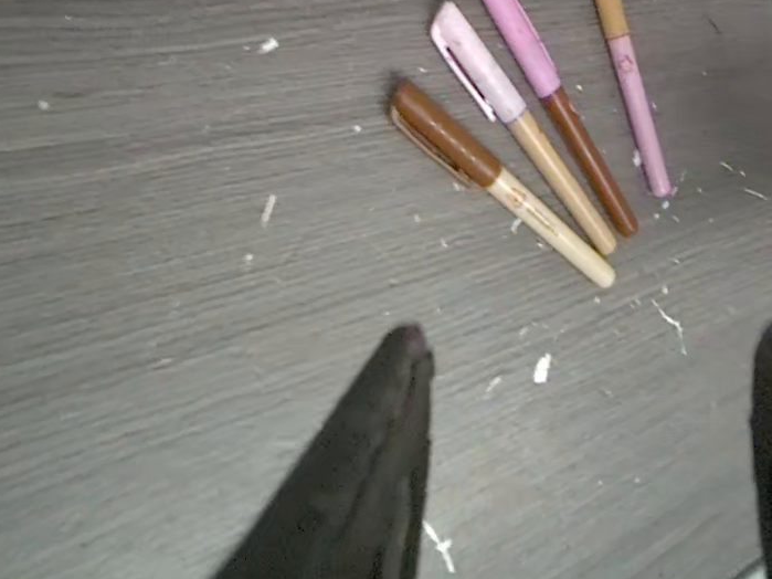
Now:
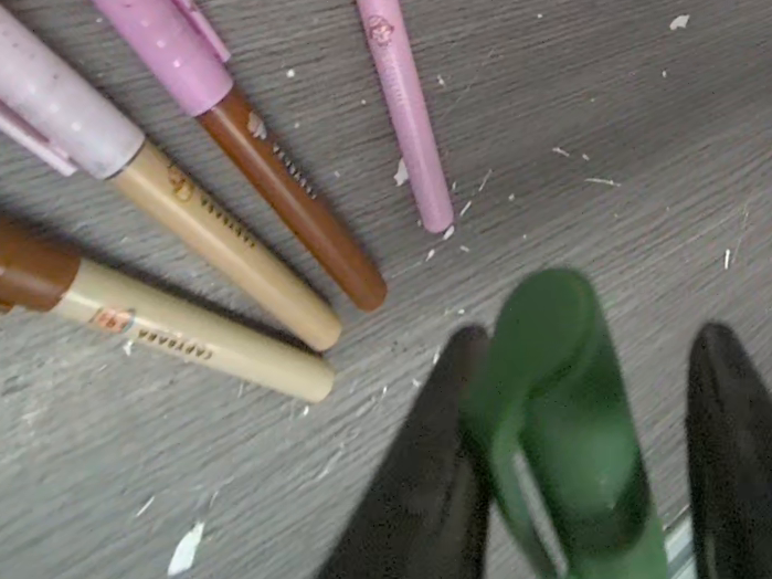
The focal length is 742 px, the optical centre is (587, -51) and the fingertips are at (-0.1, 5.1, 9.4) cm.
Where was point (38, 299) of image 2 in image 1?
[486, 179]
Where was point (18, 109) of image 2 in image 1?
[477, 80]
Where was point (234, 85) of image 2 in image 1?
[560, 84]
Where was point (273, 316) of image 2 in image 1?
[582, 226]
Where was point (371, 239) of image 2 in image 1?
[625, 196]
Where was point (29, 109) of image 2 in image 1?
[482, 80]
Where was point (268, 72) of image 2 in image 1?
[570, 84]
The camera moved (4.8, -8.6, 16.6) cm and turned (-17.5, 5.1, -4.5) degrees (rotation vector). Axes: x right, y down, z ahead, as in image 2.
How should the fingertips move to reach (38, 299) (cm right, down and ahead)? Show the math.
Same point in image 1: (486, 179)
Lens distortion: small
Corrected for the turn = (486, 179) rotated by (17.5, -5.1, 4.5) degrees = (415, -64)
Shift in x = 415 - 38 = 377 px
Pixels from centre = 415 - 587 = -172 px
Depth = (focal length · move right - pixels from centre · move ahead) / shift = (742 · 4.8 - (-172) · 16.6) / 377 = (3561.6 - (-2855.2)) / 377 = 6416.8 / 377 = 17.0 cm
Right of the camera ≈ -12.6 cm
Down from the camera ≈ 7.5 cm
Offset = (right, down, depth) - fingertips = (-12.6, 7.5, 17.0) - (-0.1, 5.1, 9.4) = (-12.5, 2.4, 7.6) cm
Would the fingertips close on that exact spot? no
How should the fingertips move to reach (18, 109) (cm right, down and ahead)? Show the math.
Same point in image 1: (477, 80)
Lens distortion: small
Corrected for the turn = (477, 80) rotated by (17.5, -5.1, 4.5) degrees = (408, -160)
Shift in x = 408 - 18 = 390 px
Pixels from centre = 408 - 587 = -179 px
Depth = (focal length · move right - pixels from centre · move ahead) / shift = (742 · 4.8 - (-179) · 16.6) / 390 = (3561.6 - (-2971.4)) / 390 = 6533 / 390 = 16.8 cm
Right of the camera ≈ -13.0 cm
Down from the camera ≈ 3.4 cm
Offset = (right, down, depth) - fingertips = (-13.0, 3.4, 16.8) - (-0.1, 5.1, 9.4) = (-12.9, -1.7, 7.4) cm
Would the fingertips close on that exact spot? no
